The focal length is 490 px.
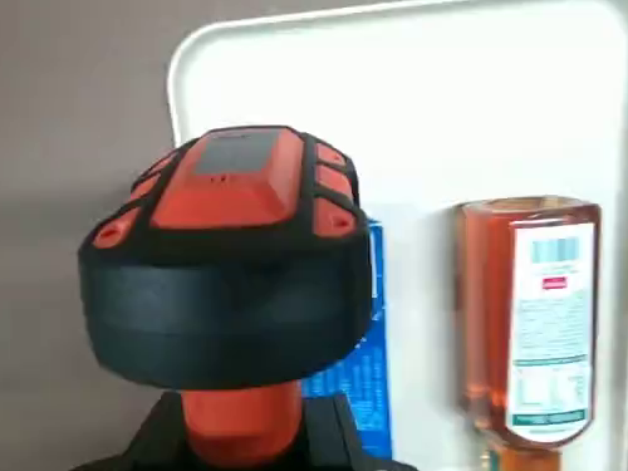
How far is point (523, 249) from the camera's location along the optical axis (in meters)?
0.24

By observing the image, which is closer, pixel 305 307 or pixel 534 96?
pixel 305 307

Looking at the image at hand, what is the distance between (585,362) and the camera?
0.25 meters

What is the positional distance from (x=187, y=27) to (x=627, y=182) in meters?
0.27

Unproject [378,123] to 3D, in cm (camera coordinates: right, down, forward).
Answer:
(3.7, -6.5, 28.9)

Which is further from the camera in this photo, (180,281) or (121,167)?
(121,167)

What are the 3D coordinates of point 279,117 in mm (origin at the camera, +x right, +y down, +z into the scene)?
(-21, -69, 287)

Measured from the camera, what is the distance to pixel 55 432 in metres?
0.32

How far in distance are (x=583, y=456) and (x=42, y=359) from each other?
370 millimetres

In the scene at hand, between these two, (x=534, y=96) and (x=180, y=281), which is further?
(x=534, y=96)

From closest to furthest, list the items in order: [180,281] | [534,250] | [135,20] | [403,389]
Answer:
[180,281] < [534,250] < [135,20] < [403,389]

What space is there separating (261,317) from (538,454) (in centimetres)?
26.4

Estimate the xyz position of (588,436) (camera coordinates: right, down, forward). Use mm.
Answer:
(183, 135, 326)

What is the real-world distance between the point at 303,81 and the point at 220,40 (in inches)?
2.04

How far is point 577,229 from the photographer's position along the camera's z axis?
0.24 m

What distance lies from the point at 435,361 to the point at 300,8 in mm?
228

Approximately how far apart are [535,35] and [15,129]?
0.31 m

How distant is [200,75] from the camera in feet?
0.92

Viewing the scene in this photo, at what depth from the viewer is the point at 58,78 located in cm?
28.0

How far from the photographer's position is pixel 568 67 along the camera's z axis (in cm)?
28.8

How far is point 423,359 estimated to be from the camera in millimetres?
314

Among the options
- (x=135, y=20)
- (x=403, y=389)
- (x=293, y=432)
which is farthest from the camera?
(x=403, y=389)

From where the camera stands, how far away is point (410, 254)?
0.993 feet
